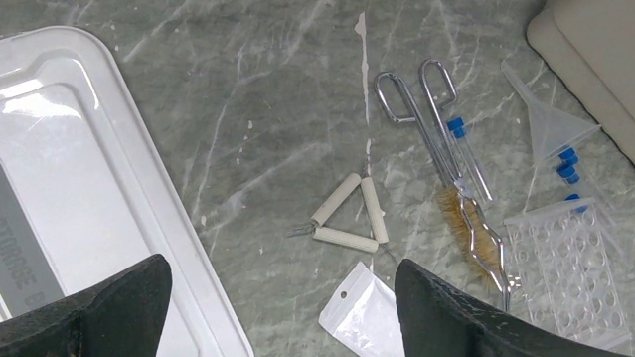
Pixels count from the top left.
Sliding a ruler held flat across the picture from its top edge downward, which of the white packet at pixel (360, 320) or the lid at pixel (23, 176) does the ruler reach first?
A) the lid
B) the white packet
A) the lid
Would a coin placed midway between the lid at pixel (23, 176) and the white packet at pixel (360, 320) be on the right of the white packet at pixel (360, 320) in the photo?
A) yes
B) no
B) no
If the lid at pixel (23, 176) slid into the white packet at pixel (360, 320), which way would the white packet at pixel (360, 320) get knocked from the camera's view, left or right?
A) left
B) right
B) right
